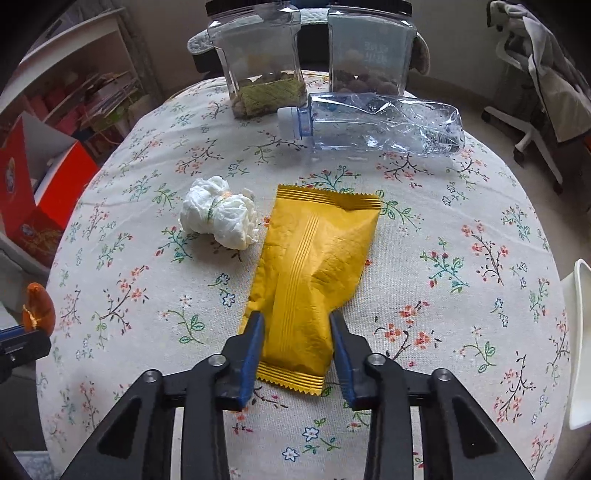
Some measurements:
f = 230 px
If you scanned the image starting at its left edge, which would you reach last, the white tissue or the yellow packet seen at <321, 232>?
=> The yellow packet.
Sorting the white tissue and the yellow packet seen at <321, 232> by pixel x in descending order, which comes first, the white tissue or the yellow packet seen at <321, 232>?
=> The yellow packet.
